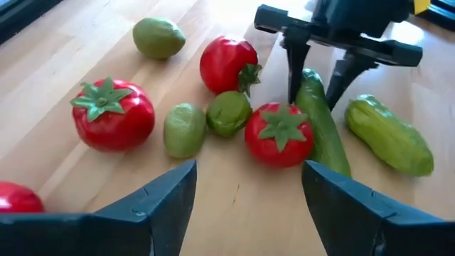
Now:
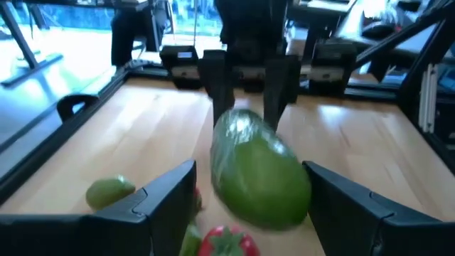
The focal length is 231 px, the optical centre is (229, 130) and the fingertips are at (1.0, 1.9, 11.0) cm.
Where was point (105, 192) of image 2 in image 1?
[156, 32]
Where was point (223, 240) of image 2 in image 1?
[278, 117]
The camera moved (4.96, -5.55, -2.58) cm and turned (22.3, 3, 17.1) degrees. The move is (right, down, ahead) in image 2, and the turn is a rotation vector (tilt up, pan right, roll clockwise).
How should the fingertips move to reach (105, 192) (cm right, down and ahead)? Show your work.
In image 1: (156, 32)
Lens distortion: small
Corrected for the turn = (156, 32) rotated by (-22.3, -3, -17.1) degrees = (136, 151)
Disparity in y = 151 - 192 = -41 px
Pixels from centre = 151 - 130 = 21 px
Depth = (focal length × move down - pixels from centre × move ahead) / disparity = (231 × (-5.55) - 21 × (-2.58)) / (-41) = (-1282.05 - (-54.18)) / (-41) = -1227.87 / (-41) = 29.9 cm
Right of the camera ≈ -16.2 cm
Down from the camera ≈ 8.1 cm
Offset = (right, down, depth) - fingertips = (-16.2, 8.1, 29.9) - (1.0, 1.9, 11.0) = (-17.2, 6.2, 18.9) cm
If I closed now, would that point be between the fingertips? no
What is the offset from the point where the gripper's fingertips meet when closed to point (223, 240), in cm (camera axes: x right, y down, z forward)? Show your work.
In image 1: (278, 117)
Lens distortion: small
Corrected for the turn = (278, 117) rotated by (-22.3, -3, -17.1) degrees = (275, 195)
Disparity in x = 275 - 223 = 52 px
Pixels from centre = 275 - 229 = 46 px
Depth = (focal length × move right - pixels from centre × move ahead) / disparity = (231 × 4.96 - 46 × (-2.58)) / 52 = (1145.76 - (-118.68)) / 52 = 1264.44 / 52 = 24.3 cm
Right of the camera = (x - centre x) × depth / focal length = (223 - 229) × 24.3 / 231 = -0.6 cm
Down from the camera = (y - centre y) × depth / focal length = (240 - 130) × 24.3 / 231 = 11.6 cm
Offset = (right, down, depth) - fingertips = (-0.6, 11.6, 24.3) - (1.0, 1.9, 11.0) = (-1.6, 9.7, 13.3) cm
If I closed now, would that point be between the fingertips? no
